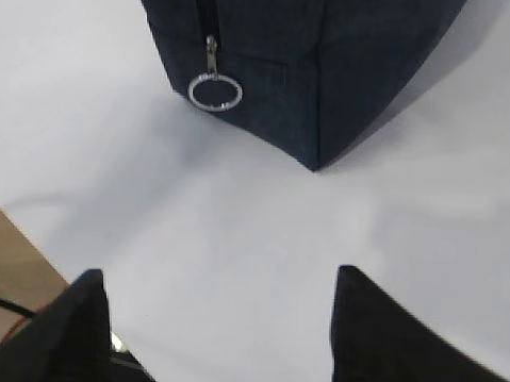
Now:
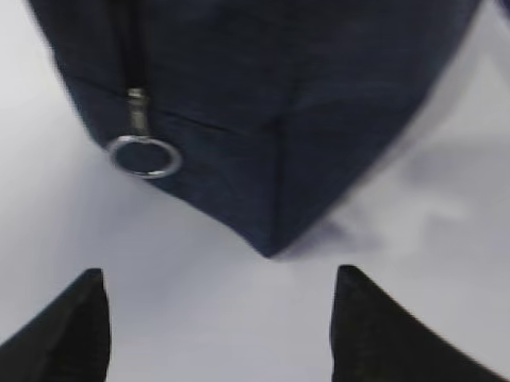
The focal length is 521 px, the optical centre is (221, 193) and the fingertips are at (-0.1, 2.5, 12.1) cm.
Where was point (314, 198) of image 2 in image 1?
[347, 118]
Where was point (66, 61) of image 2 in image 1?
[157, 21]
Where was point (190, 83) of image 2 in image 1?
[245, 26]
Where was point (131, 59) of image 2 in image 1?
[206, 12]
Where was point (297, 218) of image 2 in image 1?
[334, 135]
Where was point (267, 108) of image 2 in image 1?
[305, 42]
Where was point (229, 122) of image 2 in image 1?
[275, 54]
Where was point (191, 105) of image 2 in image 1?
[249, 45]
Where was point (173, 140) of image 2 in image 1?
[236, 75]
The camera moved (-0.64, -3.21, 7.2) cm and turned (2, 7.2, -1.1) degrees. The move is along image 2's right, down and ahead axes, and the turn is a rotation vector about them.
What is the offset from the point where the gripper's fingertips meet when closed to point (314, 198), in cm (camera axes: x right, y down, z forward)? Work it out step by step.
Match in image 1: (347, 118)
Lens distortion: small
With the camera's turn undone = (347, 118) rotated by (-2, -7.2, 1.1) degrees = (280, 140)
Parallax in y = 140 − 198 = -58 px
Pixels from centre = 140 − 193 = -53 px
Depth = (focal length × move down − pixels from centre × move ahead) / parallax = (521 × (-3.21) − (-53) × 7.2) / (-58) = (-1672.41 − (-381.6)) / (-58) = -1290.81 / (-58) = 22.3 cm
Right of the camera = (x − centre x) × depth / focal length = (314 − 221) × 22.3 / 521 = 4.0 cm
Down from the camera = (y − centre y) × depth / focal length = (198 − 193) × 22.3 / 521 = 0.2 cm
From the fingertips = (right, down, depth) − fingertips = (4.0, 0.2, 22.3) − (-0.1, 2.5, 12.1) = (4.1, -2.3, 10.2) cm
If I closed now, would that point be between the fingertips? no
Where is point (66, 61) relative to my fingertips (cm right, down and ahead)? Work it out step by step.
Match in image 1: (157, 21)
Lens distortion: small
With the camera's turn undone = (157, 21) rotated by (-2, -7.2, 1.1) degrees = (93, 35)
Parallax in x = 93 − 66 = 27 px
Pixels from centre = 93 − 221 = -128 px
Depth = (focal length × move right − pixels from centre × move ahead) / parallax = (521 × (-0.64) − (-128) × 7.2) / 27 = (-333.44 − (-921.6)) / 27 = 588.16 / 27 = 21.8 cm
Right of the camera = (x − centre x) × depth / focal length = (66 − 221) × 21.8 / 521 = -6.5 cm
Down from the camera = (y − centre y) × depth / focal length = (61 − 193) × 21.8 / 521 = -5.5 cm
From the fingertips = (right, down, depth) − fingertips = (-6.5, -5.5, 21.8) − (-0.1, 2.5, 12.1) = (-6.4, -8.0, 9.7) cm
If I closed now, would that point be between the fingertips? no
